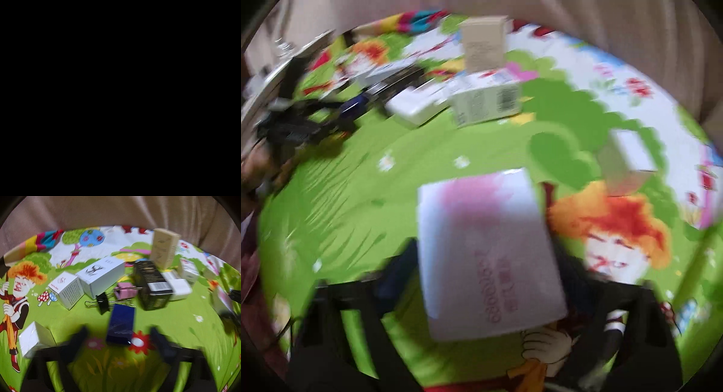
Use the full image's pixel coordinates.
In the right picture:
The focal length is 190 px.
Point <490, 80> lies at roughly 166 mm from the camera.
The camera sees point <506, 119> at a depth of 193 mm.
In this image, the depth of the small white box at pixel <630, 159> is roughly 110 mm.
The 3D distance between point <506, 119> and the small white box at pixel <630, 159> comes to 133 mm.
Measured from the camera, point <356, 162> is 175 mm away.
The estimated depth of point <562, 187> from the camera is 147 mm.
